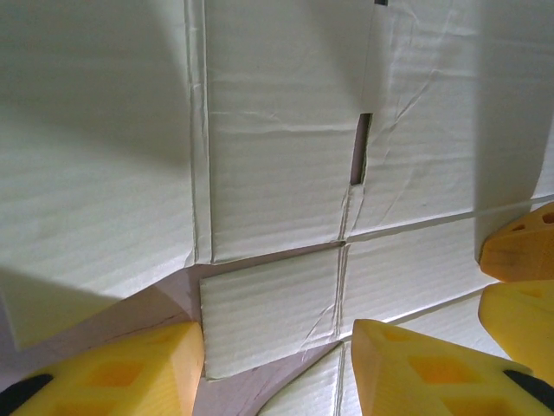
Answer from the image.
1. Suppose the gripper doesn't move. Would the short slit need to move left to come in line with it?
Yep.
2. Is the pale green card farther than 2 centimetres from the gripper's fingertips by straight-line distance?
Yep.
